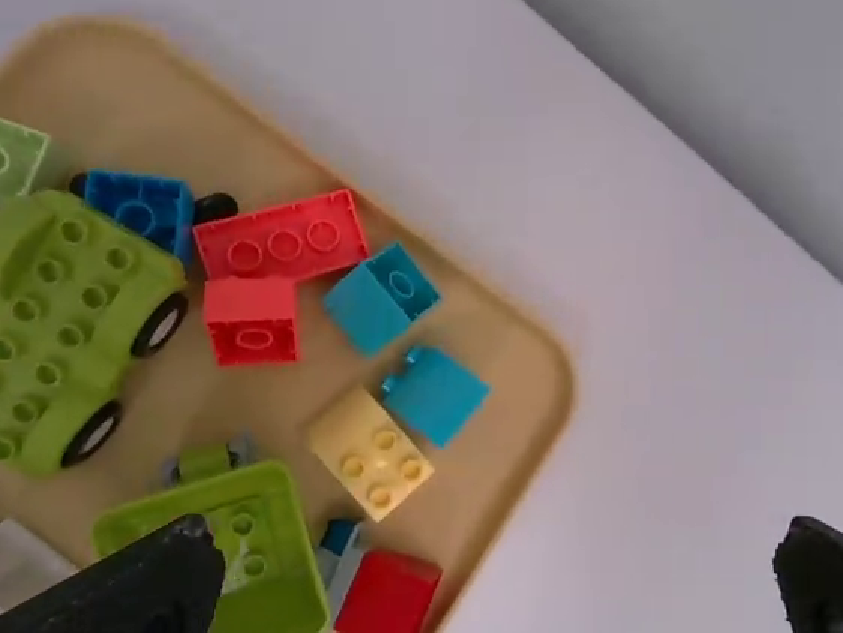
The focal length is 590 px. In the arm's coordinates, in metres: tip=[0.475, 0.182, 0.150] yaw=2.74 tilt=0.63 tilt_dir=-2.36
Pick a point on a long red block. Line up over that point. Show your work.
Long red block: at (284, 240)
Going straight down, the gripper lands at: (396, 465)
Gap right in the image ≈ -0.048 m
Gap up in the image ≈ 0.092 m
Image right, in the arm's axes = (cos(yaw), sin(yaw)) = (cos(2.74), sin(2.74)) = (-0.920, 0.391)
Image up, in the arm's axes = (-sin(yaw), cos(yaw)) = (-0.391, -0.920)
Move = gap right · image right + gap up · image up = -0.048 · (-0.920, 0.391) + 0.092 · (-0.391, -0.920) = (0.008, -0.103) m
Target = tip + move = (0.475, 0.182) + (0.008, -0.103) = (0.483, 0.079) m
Distance to move = √(0.008² + (-0.103)²) = 0.103 m
Lined up before moving (within 0.02 m)? 0.103 ≥ 0.02, so no
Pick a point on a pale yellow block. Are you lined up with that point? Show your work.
Pale yellow block: at (372, 452)
Going straight down, the gripper lands at: (396, 465)
Gap right in the image ≈ -0.010 m
Gap up in the image ≈ 0.006 m
Image right, in the arm's axes = (cos(yaw), sin(yaw)) = (cos(2.74), sin(2.74)) = (-0.920, 0.391)
Image up, in the arm's axes = (-sin(yaw), cos(yaw)) = (-0.391, -0.920)
Move = gap right · image right + gap up · image up = -0.010 · (-0.920, 0.391) + 0.006 · (-0.391, -0.920) = (0.007, -0.009) m
Target = tip + move = (0.475, 0.182) + (0.007, -0.009) = (0.482, 0.173) m
Distance to move = √(0.007² + (-0.009)²) = 0.011 m
Lined up (within 0.02 m)? 0.011 < 0.02, so yes
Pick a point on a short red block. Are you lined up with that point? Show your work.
Short red block: at (249, 317)
Going straight down, the gripper lands at: (396, 465)
Gap right in the image ≈ -0.057 m
Gap up in the image ≈ 0.056 m
Image right, in the arm's axes = (cos(yaw), sin(yaw)) = (cos(2.74), sin(2.74)) = (-0.920, 0.391)
Image up, in the arm's axes = (-sin(yaw), cos(yaw)) = (-0.391, -0.920)
Move = gap right · image right + gap up · image up = -0.057 · (-0.920, 0.391) + 0.056 · (-0.391, -0.920) = (0.031, -0.074) m
Target = tip + move = (0.475, 0.182) + (0.031, -0.074) = (0.506, 0.108) m
Distance to move = √(0.031² + (-0.074)²) = 0.080 m
Lined up (within 0.02 m)? 0.080 ≥ 0.02, so no
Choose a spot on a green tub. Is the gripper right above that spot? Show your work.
Green tub: at (278, 587)
Going straight down, the gripper lands at: (396, 465)
Gap right in the image ≈ -0.043 m
Gap up in the image ≈ -0.041 m
Image right, in the arm's axes = (cos(yaw), sin(yaw)) = (cos(2.74), sin(2.74)) = (-0.920, 0.391)
Image up, in the arm's axes = (-sin(yaw), cos(yaw)) = (-0.391, -0.920)
Move = gap right · image right + gap up · image up = -0.043 · (-0.920, 0.391) + (-0.041) · (-0.391, -0.920) = (0.056, 0.021) m
Target = tip + move = (0.475, 0.182) + (0.056, 0.021) = (0.531, 0.203) m
Distance to move = √(0.056² + 0.021²) = 0.060 m
Lined up (within 0.02 m)? 0.060 ≥ 0.02, so no
